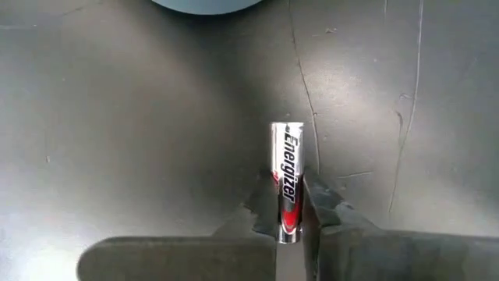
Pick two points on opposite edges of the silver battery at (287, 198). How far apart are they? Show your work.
True size ≈ 4.3 cm
Edge pixels: (287, 122), (287, 243)
Apparent size = 243 − 122 = 121 px
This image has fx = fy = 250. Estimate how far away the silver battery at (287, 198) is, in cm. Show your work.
Depth = focal length × true size ÷ apparent size = 250 × 4.3 ÷ 121 = 8.9 cm
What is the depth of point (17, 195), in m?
0.109
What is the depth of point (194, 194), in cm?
10.6
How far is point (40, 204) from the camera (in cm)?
11.0
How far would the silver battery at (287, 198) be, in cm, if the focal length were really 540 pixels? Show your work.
Depth = focal length × true size ÷ apparent size = 540 × 4.3 ÷ 121 = 19.2 cm
